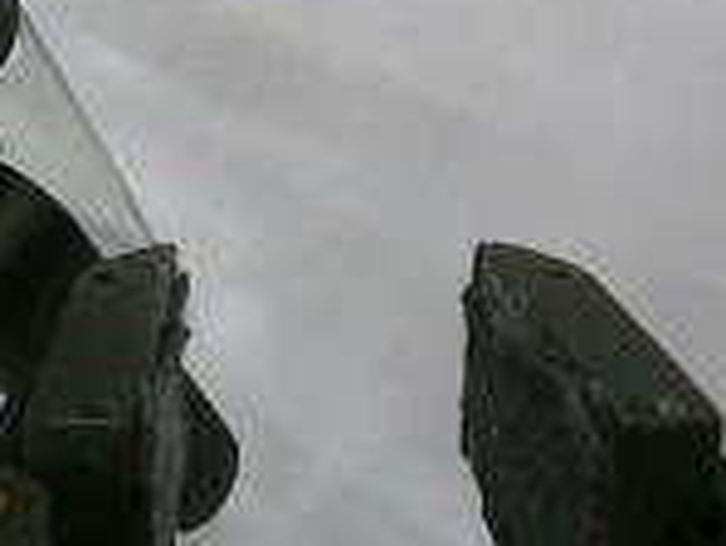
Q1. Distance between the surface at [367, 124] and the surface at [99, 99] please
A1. 5.9 cm

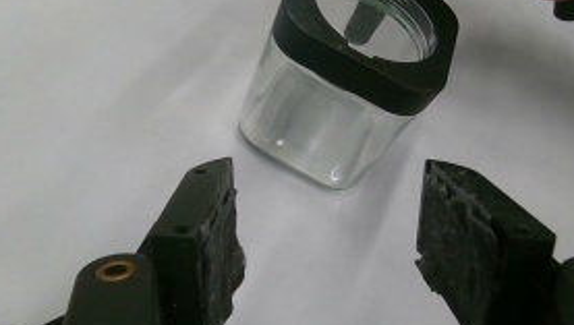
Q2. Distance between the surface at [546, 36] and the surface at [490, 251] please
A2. 40.4 cm

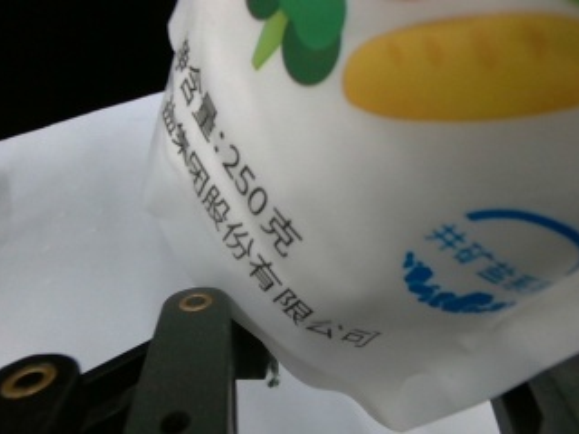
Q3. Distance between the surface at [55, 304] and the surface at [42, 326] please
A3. 1.2 cm

